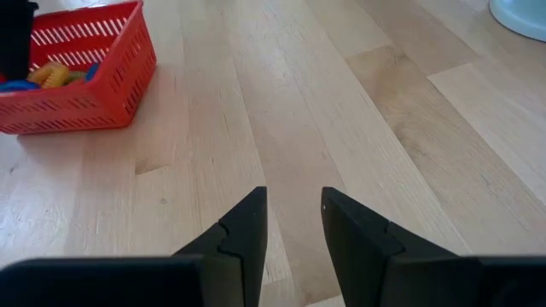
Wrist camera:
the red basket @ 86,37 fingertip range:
27.2cm
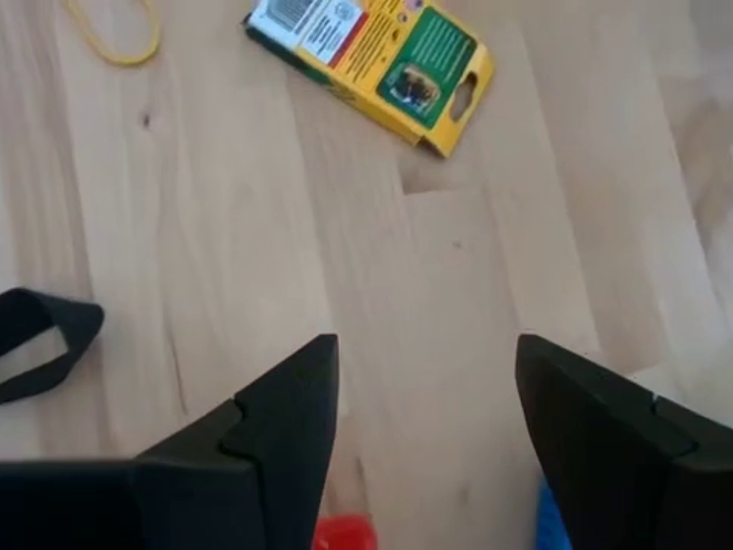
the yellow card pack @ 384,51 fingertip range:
18.6cm
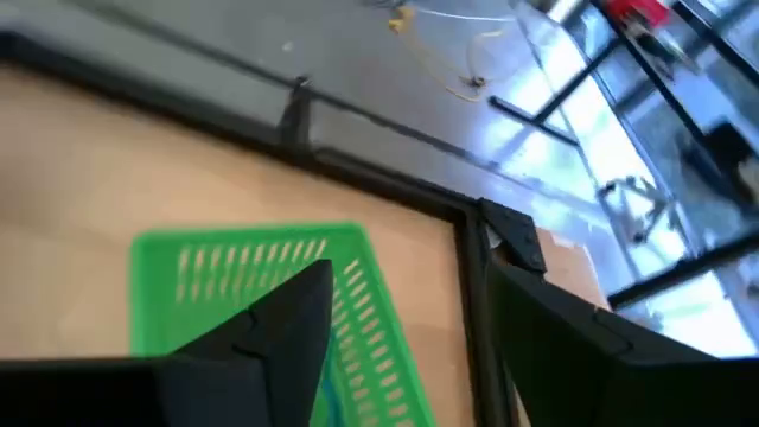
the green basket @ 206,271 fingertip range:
12.6cm
